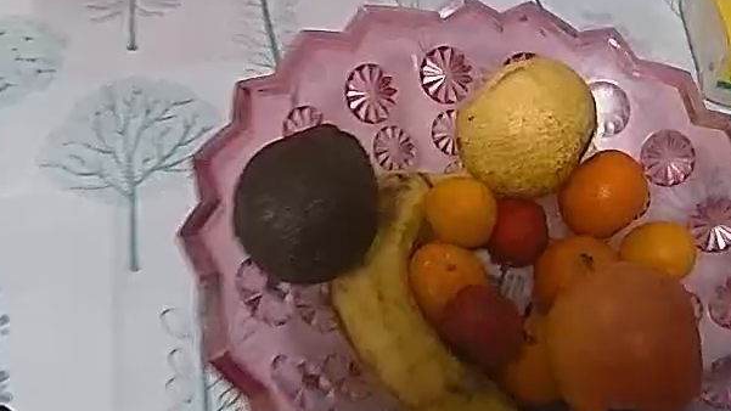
The true width of the dark avocado is 0.057 metres.
The banana appears at a camera distance of 0.274 metres.
From the lens, the dark avocado is about 0.269 metres away.
